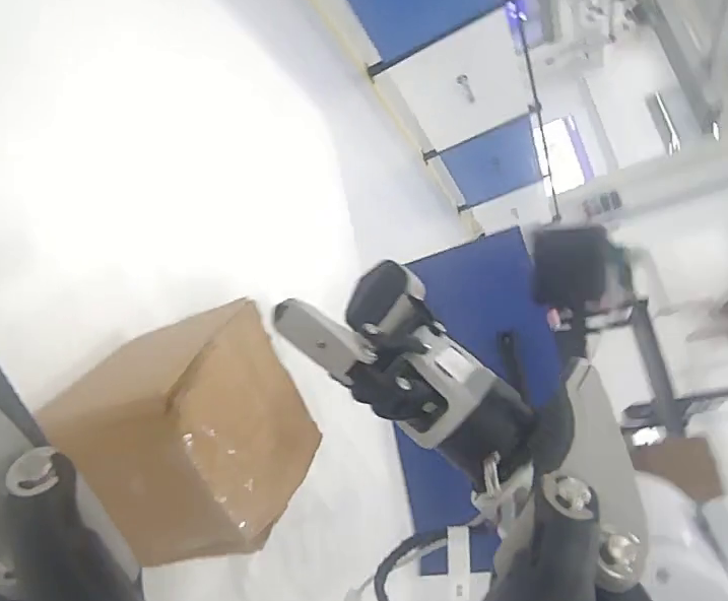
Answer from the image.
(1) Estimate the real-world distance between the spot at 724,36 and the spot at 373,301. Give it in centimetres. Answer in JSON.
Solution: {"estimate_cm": 657.2}
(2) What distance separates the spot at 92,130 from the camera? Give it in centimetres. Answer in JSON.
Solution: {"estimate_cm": 26.9}
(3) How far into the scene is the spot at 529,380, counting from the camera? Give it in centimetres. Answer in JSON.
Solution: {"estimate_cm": 58.1}
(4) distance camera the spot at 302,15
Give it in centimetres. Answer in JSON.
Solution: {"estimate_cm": 299.9}
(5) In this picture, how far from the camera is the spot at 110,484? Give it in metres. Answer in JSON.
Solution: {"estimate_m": 0.156}
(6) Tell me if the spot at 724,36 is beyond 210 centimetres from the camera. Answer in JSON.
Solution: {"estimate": true}
